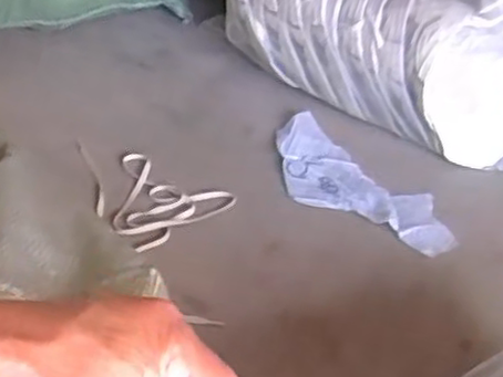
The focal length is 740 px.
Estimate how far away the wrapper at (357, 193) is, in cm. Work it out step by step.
Endpoints: (277, 130), (452, 248)
Real size: about 28.0 cm
Size in the image = sqrt((452 - 277)^2 + (248 - 130)^2) = 211 px
Depth = focal length * real size / size in the image = 740 * 28.0 / 211 = 98.2 cm
